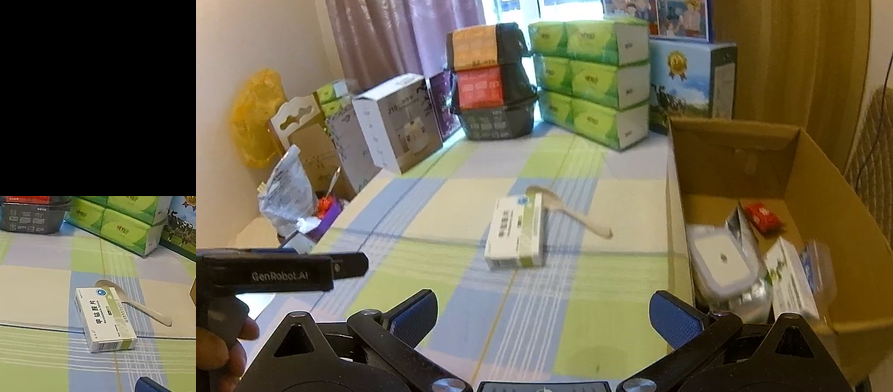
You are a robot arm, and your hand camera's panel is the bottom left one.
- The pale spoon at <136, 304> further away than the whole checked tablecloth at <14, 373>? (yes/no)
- Yes.
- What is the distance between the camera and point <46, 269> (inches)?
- 21.8in.
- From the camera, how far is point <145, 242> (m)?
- 0.645m.
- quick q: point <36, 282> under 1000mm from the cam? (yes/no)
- Yes.
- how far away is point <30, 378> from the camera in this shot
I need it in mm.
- 336mm.
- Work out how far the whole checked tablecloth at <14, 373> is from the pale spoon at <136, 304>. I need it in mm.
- 255mm.
